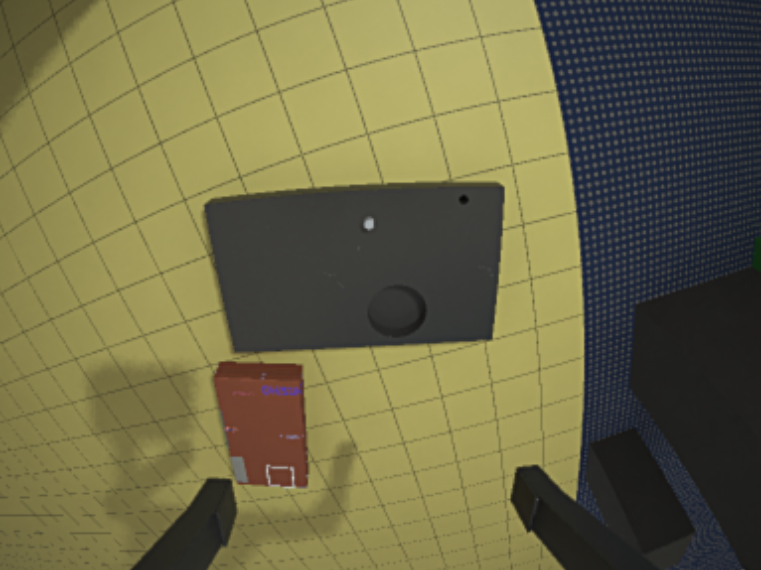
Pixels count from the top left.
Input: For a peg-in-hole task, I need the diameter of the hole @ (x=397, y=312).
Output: ~4.2 cm
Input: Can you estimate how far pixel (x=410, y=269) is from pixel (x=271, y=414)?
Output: ~16.2 cm
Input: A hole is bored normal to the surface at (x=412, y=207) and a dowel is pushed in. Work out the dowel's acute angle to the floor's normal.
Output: ~0 degrees
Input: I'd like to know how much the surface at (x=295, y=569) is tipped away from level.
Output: ~0 degrees
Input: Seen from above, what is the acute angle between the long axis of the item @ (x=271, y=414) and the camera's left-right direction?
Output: ~87 degrees
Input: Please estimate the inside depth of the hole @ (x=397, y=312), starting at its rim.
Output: ~1.3 cm
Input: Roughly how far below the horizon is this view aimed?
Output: ~65 degrees
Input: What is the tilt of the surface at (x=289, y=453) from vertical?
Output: ~90 degrees
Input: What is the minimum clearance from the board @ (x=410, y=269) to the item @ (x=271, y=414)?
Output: ~2.0 cm
